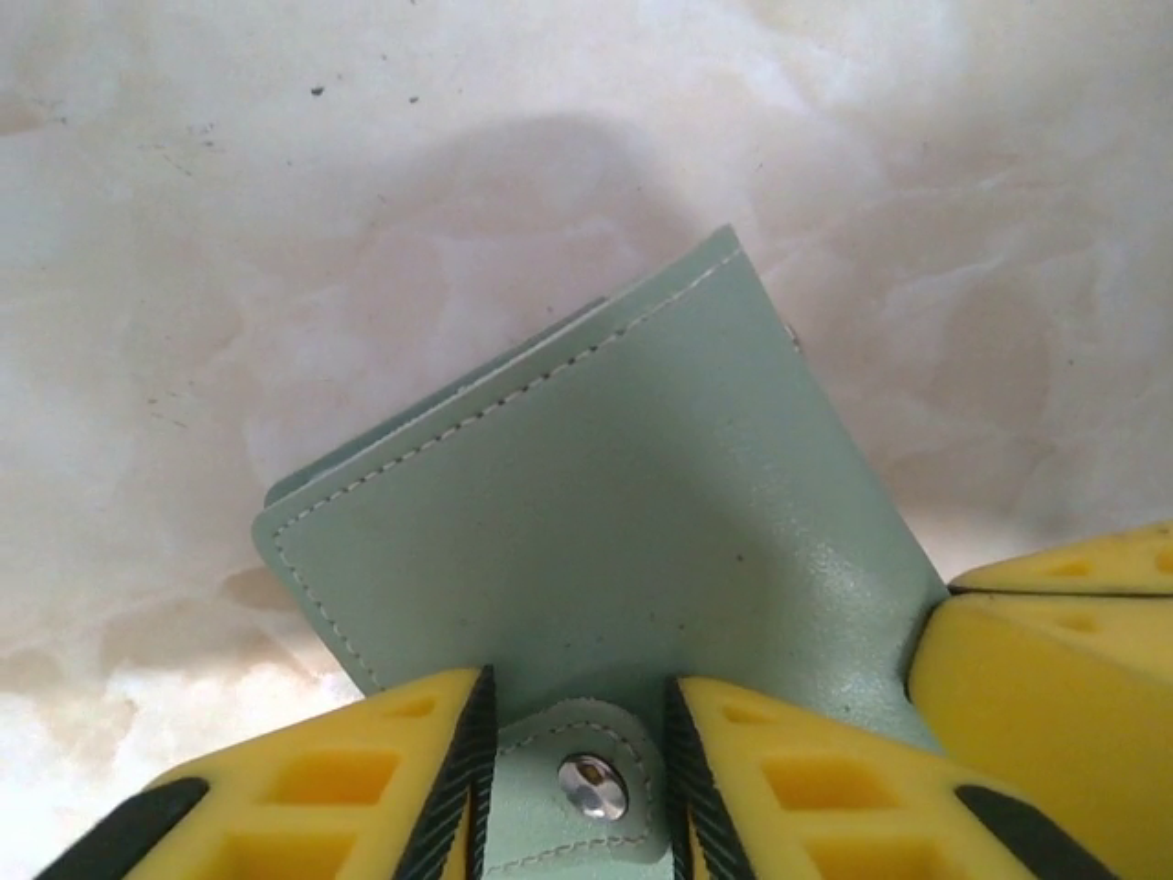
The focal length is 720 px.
real length of the silver snap (meters)	0.010
